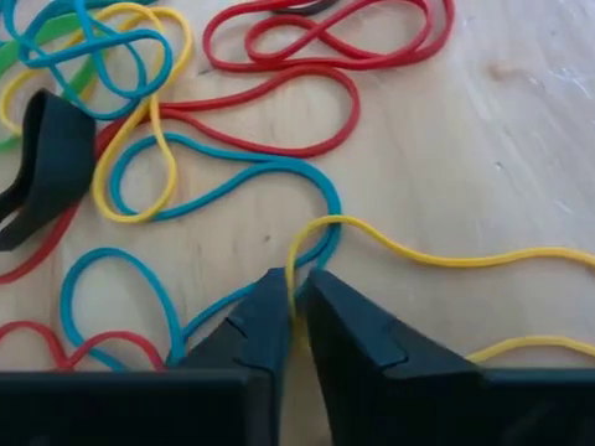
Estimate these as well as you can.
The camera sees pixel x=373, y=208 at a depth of 11.4 cm.
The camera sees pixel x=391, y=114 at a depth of 12.1 cm.
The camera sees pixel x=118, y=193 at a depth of 12.6 cm.
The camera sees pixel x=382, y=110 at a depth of 12.2 cm.
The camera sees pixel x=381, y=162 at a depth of 11.7 cm.
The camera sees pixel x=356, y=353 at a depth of 7.1 cm.
